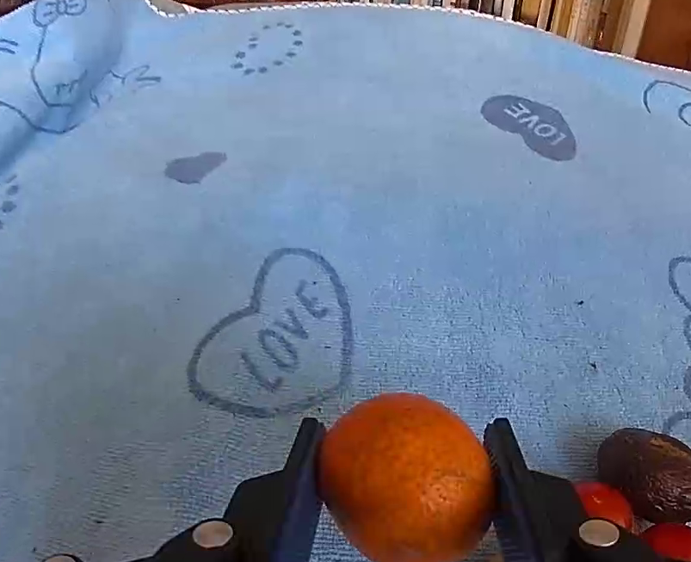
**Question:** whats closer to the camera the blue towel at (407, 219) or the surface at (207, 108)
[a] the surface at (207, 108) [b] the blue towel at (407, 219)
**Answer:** b

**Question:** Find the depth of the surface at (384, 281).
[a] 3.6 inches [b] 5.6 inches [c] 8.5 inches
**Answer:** c

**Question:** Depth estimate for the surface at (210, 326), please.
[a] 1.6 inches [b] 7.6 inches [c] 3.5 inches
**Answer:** b

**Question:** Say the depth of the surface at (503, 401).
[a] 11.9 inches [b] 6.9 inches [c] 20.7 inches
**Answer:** b

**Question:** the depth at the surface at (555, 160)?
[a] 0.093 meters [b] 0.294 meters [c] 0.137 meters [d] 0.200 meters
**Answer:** b

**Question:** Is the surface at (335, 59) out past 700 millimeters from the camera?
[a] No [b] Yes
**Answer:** a

